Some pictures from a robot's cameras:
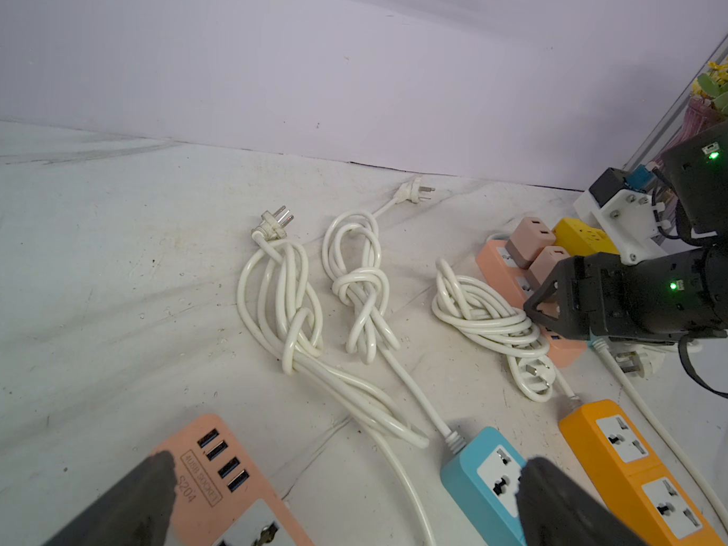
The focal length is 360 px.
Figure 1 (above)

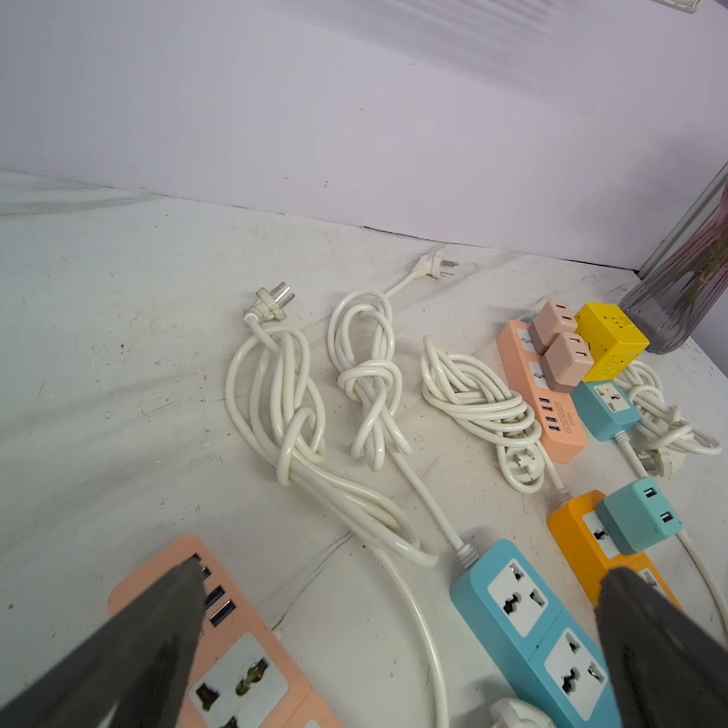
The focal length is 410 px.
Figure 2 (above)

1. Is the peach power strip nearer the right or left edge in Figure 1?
left
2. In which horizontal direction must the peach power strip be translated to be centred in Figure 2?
left
